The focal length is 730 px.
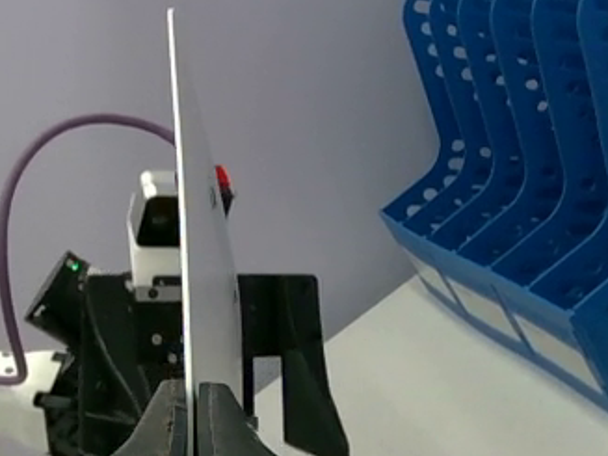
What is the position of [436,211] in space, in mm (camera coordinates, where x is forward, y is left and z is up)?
(792, -135, 16)

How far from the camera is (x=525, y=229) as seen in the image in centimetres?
70.4

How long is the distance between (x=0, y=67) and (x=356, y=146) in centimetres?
41.5

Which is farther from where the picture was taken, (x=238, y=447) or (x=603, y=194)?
(x=603, y=194)

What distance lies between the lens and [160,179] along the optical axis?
42.2 cm

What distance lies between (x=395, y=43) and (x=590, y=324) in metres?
0.431

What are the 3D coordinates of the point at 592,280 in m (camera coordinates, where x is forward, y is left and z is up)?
(0.614, -0.226, -0.042)

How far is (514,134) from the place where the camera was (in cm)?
74.1

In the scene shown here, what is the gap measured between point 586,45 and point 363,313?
498 millimetres

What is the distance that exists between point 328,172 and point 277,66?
141mm

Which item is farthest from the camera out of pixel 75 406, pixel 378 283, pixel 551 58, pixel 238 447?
pixel 378 283

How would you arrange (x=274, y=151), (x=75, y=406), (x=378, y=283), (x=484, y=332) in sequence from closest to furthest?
1. (x=75, y=406)
2. (x=484, y=332)
3. (x=274, y=151)
4. (x=378, y=283)

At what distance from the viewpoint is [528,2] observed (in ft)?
2.114

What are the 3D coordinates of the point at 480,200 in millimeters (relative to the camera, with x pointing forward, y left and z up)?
(749, -170, 26)

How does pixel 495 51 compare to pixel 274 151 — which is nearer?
pixel 495 51

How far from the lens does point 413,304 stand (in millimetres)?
885

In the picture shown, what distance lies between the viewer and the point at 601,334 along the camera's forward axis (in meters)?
0.577

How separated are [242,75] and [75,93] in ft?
0.613

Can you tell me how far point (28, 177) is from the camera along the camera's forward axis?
0.786 metres

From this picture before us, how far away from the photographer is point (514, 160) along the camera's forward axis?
0.756m

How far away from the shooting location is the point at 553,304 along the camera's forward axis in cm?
57.4

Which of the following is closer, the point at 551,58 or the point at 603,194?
the point at 551,58

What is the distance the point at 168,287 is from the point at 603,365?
35.3 cm
